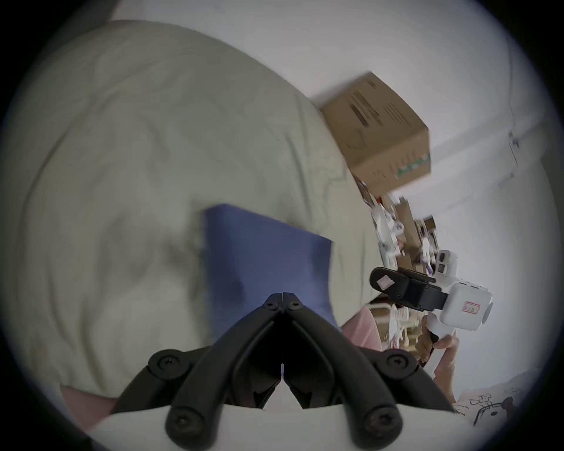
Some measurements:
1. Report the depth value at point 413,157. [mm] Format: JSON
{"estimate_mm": 694}
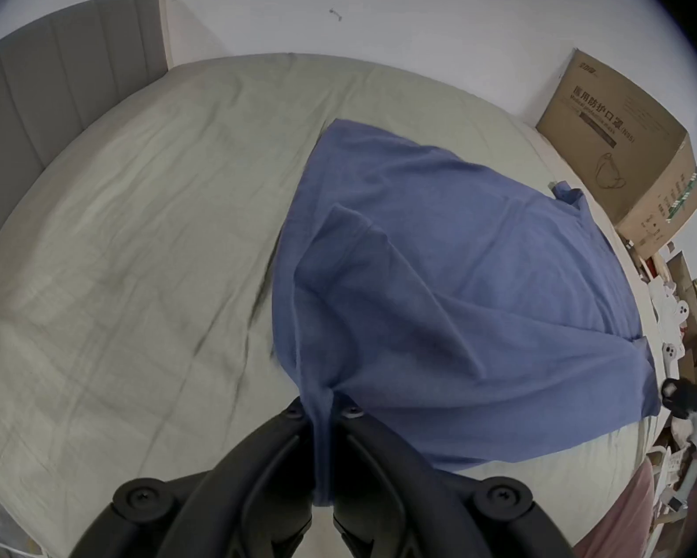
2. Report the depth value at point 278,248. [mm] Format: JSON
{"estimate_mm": 176}
